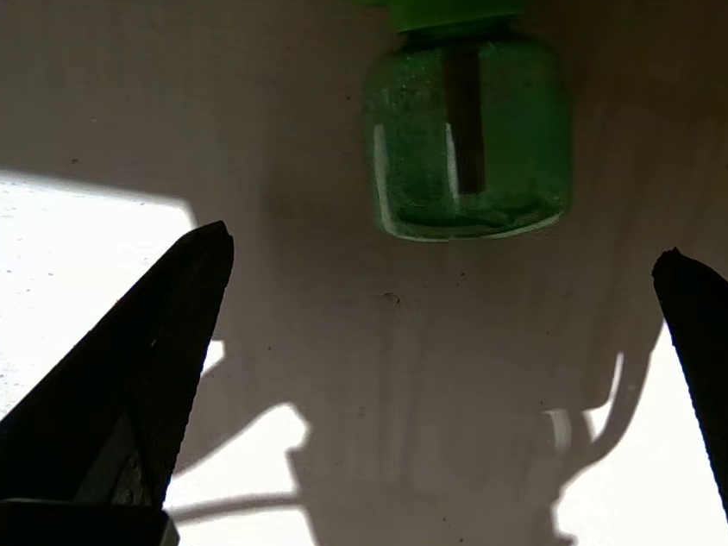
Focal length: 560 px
Between the surface at x=606, y=491 and the surface at x=7, y=240, the one more in the foreground is the surface at x=7, y=240.
Between the surface at x=528, y=530 and the surface at x=719, y=236, the more distant from the lens is the surface at x=528, y=530.
The depth of the surface at x=170, y=227 exceeds that of the surface at x=502, y=40 by 4.2 cm.
Seen from the camera, the surface at x=171, y=360 lies at a depth of 9.6 cm.
From the surface at x=606, y=491 to the surface at x=719, y=236 it is 8.8 cm.
The distance of the surface at x=171, y=360 from the surface at x=170, y=227 is about 6.4 cm.
Going straight from the surface at x=7, y=240 to the surface at x=528, y=530 covers 17.9 cm.
